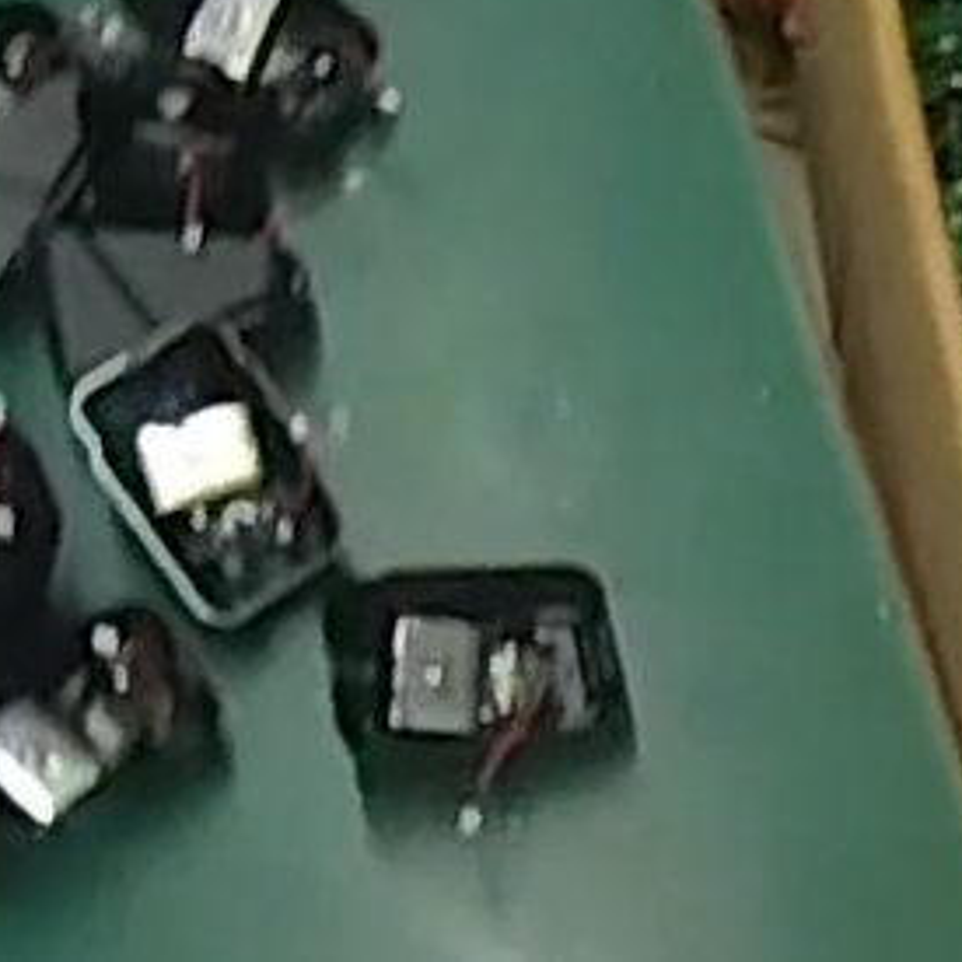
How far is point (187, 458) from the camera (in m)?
0.56
